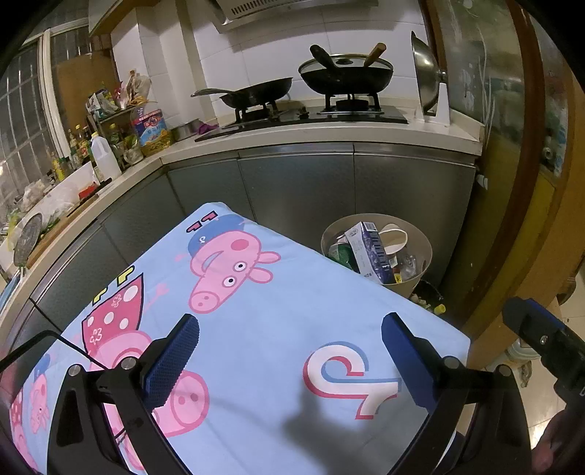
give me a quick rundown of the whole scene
It's a kitchen with a light counter running along two sides, with two woks on a gas hob at the back. A pale blue sheet with pink cartoon pigs covers the surface in front, and a round bin with rubbish in it stands by the cabinets. Black gripper parts show along the bottom and right edge.
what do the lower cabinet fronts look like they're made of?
They look like dark grey metal, possibly stainless steel, or a metal-look panel.
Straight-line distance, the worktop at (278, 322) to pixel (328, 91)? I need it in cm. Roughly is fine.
71 cm
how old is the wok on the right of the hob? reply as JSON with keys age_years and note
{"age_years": null, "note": "can't tell the wok's age from a photo"}
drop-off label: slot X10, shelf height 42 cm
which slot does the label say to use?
Slot X10
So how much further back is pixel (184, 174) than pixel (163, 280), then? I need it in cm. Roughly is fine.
44 cm
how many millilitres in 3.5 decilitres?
350 ml
